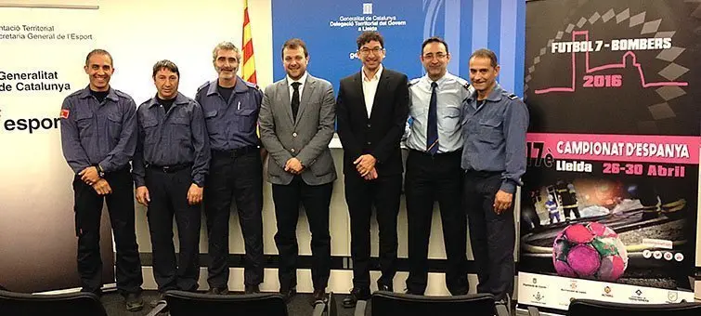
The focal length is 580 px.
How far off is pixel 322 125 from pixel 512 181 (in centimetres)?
123

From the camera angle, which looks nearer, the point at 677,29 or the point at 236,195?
the point at 677,29

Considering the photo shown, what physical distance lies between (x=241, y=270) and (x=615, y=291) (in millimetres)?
2441

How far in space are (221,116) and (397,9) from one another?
2.46 metres

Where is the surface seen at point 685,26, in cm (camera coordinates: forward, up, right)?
(295, 66, 170)

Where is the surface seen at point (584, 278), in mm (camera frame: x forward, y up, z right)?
(3395, -701, 1364)

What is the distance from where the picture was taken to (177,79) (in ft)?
12.5

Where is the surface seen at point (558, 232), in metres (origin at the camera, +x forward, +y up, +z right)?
(3.41, -0.44, 1.22)

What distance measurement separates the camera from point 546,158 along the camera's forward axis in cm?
338

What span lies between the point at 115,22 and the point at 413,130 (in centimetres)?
358

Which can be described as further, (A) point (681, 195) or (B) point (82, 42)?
(B) point (82, 42)

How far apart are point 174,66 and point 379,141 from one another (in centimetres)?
142

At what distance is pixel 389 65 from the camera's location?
564cm

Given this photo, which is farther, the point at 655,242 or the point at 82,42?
the point at 82,42

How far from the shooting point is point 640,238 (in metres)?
3.22

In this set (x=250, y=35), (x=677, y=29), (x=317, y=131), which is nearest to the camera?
(x=677, y=29)

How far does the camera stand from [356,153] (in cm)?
364

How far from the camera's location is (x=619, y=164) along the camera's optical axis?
321cm

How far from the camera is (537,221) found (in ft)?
11.4

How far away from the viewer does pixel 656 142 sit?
3.10 m

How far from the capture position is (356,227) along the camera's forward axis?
3.78m

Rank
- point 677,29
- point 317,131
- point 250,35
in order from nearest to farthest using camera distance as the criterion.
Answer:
1. point 677,29
2. point 317,131
3. point 250,35

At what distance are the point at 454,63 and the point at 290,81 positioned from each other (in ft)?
7.56
